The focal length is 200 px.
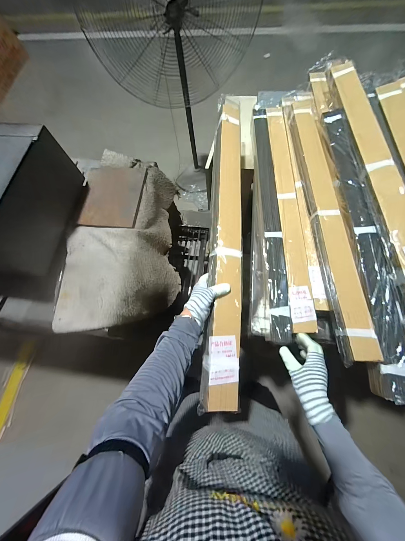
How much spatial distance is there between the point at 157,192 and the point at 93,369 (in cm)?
175.2

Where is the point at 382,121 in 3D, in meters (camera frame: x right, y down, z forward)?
(0.651, -0.537, 0.734)

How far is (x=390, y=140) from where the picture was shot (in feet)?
2.314

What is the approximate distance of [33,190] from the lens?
457 mm

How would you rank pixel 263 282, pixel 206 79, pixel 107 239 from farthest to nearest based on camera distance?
pixel 206 79
pixel 263 282
pixel 107 239

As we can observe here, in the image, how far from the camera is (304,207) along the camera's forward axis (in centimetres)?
75.1

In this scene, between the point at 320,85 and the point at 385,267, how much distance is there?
0.933 meters

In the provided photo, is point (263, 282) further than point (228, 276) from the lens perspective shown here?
Yes

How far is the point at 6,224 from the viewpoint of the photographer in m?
0.420

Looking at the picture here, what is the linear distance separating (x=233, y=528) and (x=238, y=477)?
0.141 m

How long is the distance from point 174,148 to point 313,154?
119.9cm

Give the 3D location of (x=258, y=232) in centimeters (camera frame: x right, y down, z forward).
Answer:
(21.6, -14.7, 79.1)

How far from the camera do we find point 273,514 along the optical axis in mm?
223

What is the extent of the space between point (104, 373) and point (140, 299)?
5.434ft

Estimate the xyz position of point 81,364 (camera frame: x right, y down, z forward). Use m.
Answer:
(-0.989, 0.766, 1.660)

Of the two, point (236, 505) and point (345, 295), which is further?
point (345, 295)

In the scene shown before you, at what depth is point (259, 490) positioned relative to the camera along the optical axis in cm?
29.1

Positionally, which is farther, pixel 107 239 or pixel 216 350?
pixel 107 239

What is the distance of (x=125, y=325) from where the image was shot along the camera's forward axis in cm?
187.1

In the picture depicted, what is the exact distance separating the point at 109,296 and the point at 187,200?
1.438 meters

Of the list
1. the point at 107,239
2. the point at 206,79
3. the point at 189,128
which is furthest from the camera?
the point at 189,128

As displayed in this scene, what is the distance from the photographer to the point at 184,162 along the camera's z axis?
1728 mm

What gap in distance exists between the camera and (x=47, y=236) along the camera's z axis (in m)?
0.515
